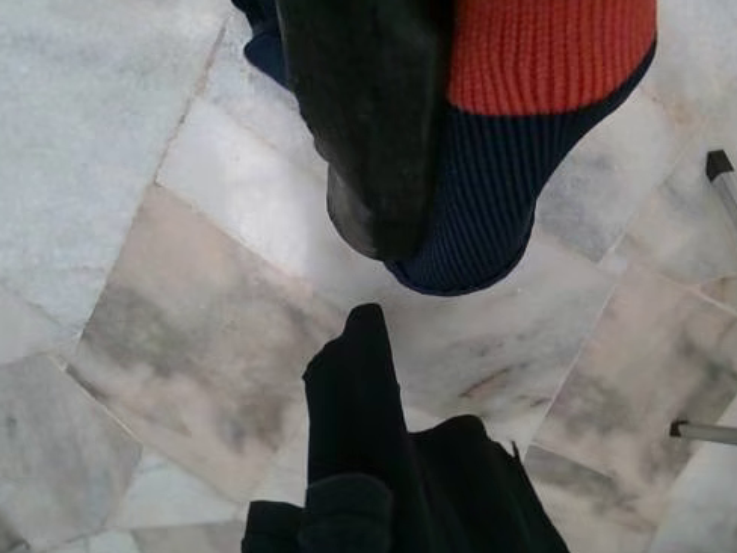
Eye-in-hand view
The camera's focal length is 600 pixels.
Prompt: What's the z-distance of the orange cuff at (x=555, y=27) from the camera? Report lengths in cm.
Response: 7 cm, roughly.

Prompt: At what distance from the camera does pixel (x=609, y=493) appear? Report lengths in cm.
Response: Around 95 cm.

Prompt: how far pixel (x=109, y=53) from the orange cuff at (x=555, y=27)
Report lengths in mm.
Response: Close to 666 mm.

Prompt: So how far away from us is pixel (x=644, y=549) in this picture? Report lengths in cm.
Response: Approximately 101 cm.

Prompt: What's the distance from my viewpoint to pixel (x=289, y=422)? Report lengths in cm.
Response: 85 cm or so.

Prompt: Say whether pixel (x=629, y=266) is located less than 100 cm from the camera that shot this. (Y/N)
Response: Y

